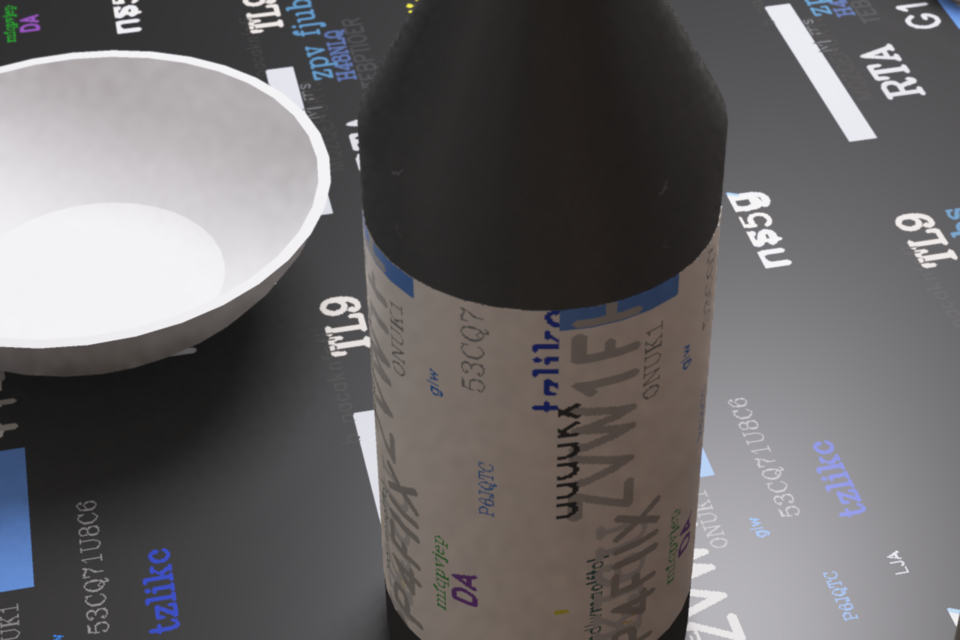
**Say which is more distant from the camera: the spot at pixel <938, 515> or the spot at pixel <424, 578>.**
The spot at pixel <938, 515>

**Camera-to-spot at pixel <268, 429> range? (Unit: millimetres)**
484mm

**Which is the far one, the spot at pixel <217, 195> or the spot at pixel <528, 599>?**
The spot at pixel <217, 195>

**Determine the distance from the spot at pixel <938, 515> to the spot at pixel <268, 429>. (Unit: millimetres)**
157mm

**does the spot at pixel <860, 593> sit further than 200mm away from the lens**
Yes

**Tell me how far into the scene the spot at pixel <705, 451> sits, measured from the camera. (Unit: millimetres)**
476mm

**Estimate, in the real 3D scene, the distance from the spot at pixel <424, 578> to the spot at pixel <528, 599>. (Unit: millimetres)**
23mm

